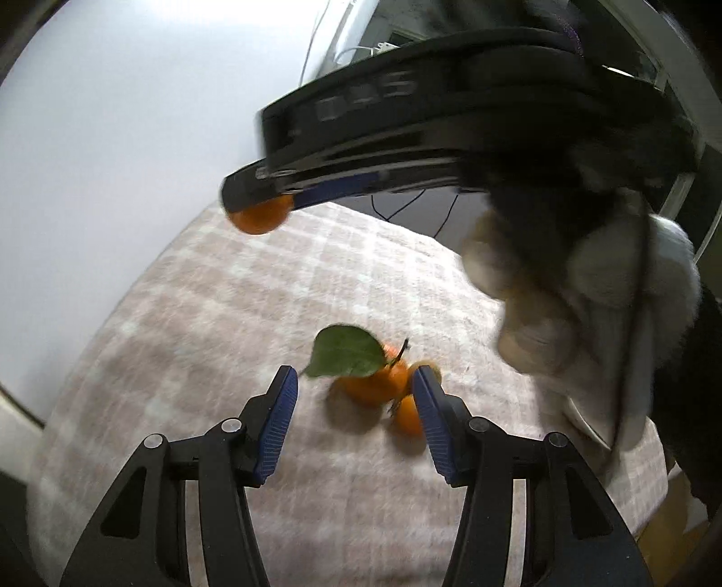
Query: The green leaf near 349,352 is how far from pixel 588,353?
Result: Approximately 10.5cm
Query: For this image, determine the depth of pixel 214,303.
Result: Approximately 16.9cm
Query: how far away is the cloth near 202,316 from the camera in this shot
Result: Approximately 15.8cm
Query: Need the closer of pixel 280,242 and the smaller orange near 409,418 to the camera.
Result: The smaller orange near 409,418
Query: For pixel 400,332 and the green leaf near 349,352, how much farther from the camera is the first?
Result: Approximately 8.0cm
